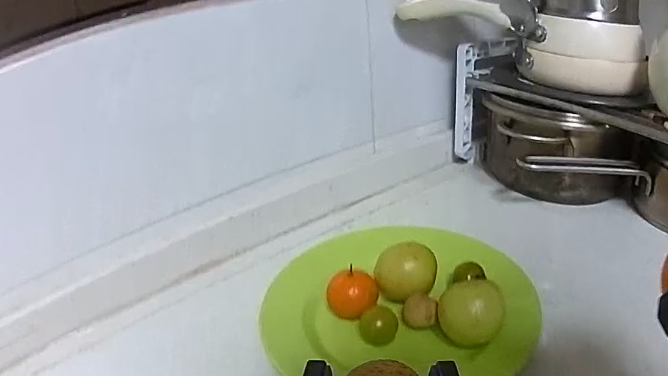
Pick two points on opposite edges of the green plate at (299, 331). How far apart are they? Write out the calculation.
Actual size ≈ 22.1 cm
Edges: (265, 294), (541, 323)
Size in the image = sqrt((541 - 265)^2 + (323 - 294)^2) = 278 px
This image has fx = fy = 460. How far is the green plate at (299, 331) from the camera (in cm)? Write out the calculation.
Distance from the camera = focal length * actual size / size in the image = 460 * 22.1 / 278 = 36.6 cm
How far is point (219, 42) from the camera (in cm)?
36.6
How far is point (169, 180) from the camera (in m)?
0.391
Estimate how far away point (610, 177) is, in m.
0.501
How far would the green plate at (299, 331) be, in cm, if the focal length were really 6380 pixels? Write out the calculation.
Distance from the camera = focal length * actual size / size in the image = 6380 * 22.1 / 278 = 507.2 cm
